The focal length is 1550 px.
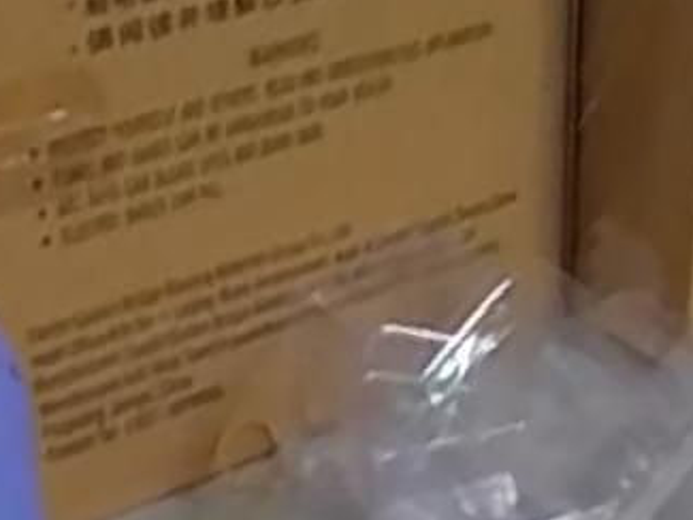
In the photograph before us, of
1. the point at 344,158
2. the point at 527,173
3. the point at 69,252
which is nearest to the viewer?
the point at 69,252

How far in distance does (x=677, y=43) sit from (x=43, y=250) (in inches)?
10.43

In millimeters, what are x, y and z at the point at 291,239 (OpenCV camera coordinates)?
(-22, -8, 611)

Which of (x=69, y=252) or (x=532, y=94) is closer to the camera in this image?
(x=69, y=252)

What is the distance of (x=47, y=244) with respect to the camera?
21.50 inches

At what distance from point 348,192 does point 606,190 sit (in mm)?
133

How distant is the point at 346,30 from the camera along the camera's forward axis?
0.589 metres

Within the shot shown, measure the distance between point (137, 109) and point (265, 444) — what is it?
6.27 inches

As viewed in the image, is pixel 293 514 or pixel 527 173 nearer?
pixel 293 514

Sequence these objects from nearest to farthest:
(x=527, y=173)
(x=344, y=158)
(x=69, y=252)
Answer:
(x=69, y=252), (x=344, y=158), (x=527, y=173)

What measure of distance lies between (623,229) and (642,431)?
11.9 centimetres

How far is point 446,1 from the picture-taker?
61.3cm

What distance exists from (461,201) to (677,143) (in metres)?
0.091

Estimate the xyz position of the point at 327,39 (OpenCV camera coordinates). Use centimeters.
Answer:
(-0.7, -8.2, 58.5)

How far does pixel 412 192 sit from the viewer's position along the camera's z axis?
0.638 meters

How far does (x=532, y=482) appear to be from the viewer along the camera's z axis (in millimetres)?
587

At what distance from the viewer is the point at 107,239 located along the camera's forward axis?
56.0cm

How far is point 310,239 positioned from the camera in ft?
2.022

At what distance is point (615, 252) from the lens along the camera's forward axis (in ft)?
2.272

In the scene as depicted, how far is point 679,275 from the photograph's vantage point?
0.654 metres

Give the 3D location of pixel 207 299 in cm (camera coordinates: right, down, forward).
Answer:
(-5.3, 1.5, 59.8)

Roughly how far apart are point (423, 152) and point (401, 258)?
0.045 m
